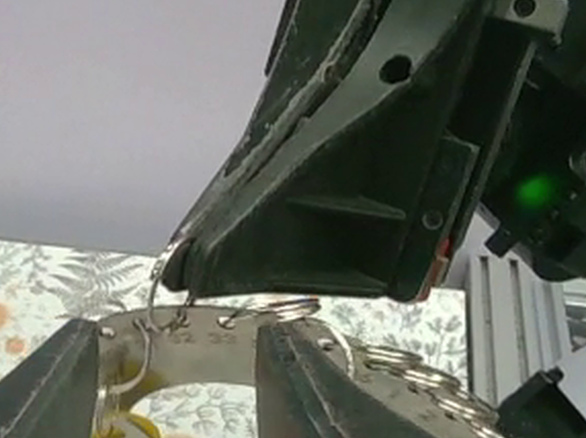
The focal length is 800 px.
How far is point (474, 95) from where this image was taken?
0.24 m

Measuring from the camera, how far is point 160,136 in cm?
83.1

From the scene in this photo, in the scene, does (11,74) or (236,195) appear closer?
(236,195)

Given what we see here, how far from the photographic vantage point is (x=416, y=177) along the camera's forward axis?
0.752 ft

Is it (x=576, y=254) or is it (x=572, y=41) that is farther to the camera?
(x=576, y=254)

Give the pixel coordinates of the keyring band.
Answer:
(195, 357)

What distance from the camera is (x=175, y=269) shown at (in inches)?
7.02

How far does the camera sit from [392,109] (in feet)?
0.74

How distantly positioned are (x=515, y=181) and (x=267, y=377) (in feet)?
0.77

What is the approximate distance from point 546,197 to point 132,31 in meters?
0.53

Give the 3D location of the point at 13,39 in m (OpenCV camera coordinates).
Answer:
(-0.283, -0.182, 0.782)

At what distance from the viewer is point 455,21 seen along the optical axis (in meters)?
0.21

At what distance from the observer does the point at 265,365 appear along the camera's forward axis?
0.447 feet

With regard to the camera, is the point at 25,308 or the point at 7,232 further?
the point at 7,232

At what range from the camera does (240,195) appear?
0.19m

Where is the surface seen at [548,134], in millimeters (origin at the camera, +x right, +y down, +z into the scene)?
(99, -33, 330)

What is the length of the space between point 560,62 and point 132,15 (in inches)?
21.04

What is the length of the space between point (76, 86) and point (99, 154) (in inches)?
3.27
